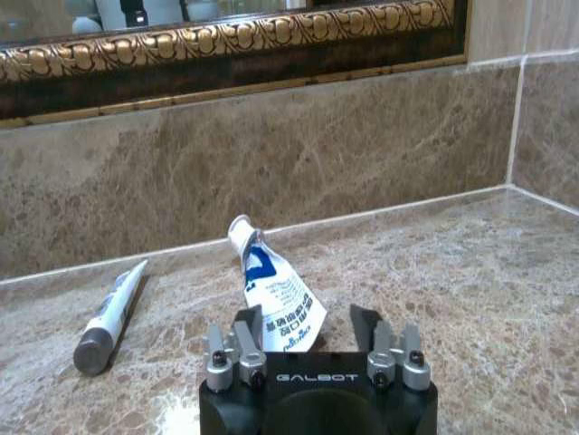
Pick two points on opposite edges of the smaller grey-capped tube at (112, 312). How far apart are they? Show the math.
Actual span ≈ 9.5 cm
Endpoints: (84, 373), (135, 265)
Span in the image = sqrt((135 - 84)^2 + (373 - 265)^2) = 119 px
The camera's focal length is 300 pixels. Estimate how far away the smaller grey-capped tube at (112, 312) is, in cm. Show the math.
Depth = focal length * actual span / span in the image = 300 * 9.5 / 119 = 23.9 cm
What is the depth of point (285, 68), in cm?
32.3
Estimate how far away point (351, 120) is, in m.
0.350
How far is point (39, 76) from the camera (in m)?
0.285
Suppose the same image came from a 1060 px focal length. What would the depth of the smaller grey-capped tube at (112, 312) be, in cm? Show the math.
Depth = focal length * actual span / span in the image = 1060 * 9.5 / 119 = 84.6 cm
